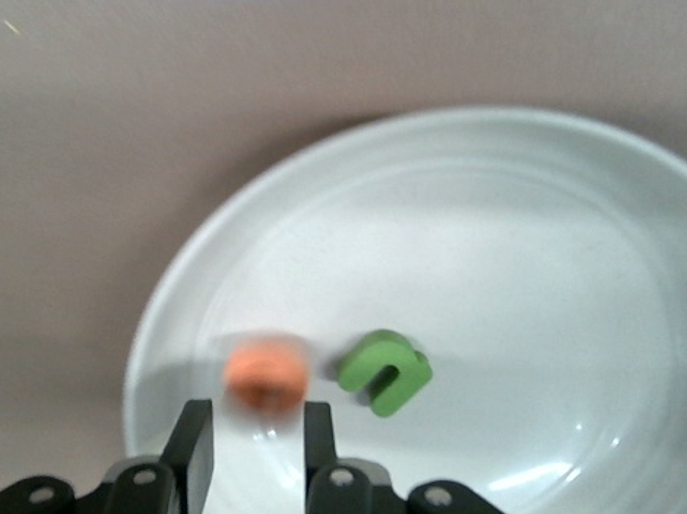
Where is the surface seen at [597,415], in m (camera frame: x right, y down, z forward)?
(0.085, 0.053, 0.199)

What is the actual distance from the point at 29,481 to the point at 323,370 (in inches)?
3.77

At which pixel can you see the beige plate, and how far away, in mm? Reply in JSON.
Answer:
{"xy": [645, 259], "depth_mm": 174}

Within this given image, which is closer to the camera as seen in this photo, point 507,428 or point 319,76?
point 319,76

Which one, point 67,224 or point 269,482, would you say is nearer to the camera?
point 67,224

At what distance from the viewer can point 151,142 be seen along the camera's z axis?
0.165 metres

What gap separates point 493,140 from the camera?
0.156m

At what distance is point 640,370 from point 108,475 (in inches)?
6.45

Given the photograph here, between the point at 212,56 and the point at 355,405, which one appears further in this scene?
the point at 355,405

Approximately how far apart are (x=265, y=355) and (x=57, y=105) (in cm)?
9.9

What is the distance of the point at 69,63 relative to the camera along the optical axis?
156 mm

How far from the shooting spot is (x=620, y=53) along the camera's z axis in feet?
0.537

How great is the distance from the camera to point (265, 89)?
0.162 metres

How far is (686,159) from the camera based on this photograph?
0.577 ft

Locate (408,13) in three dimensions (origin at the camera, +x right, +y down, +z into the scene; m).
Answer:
(0.018, -0.068, 0.157)

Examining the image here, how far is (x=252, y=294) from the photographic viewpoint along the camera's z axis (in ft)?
0.571

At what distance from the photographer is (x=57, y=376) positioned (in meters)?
0.192

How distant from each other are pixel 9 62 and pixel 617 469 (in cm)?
23.7
